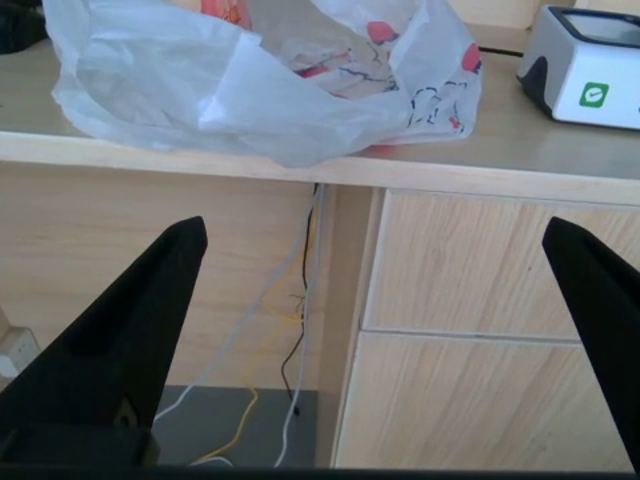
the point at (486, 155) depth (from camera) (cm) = 28.3
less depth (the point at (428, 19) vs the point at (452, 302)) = point at (428, 19)
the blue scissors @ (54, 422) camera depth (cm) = not found
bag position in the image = (254, 74)
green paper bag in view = no
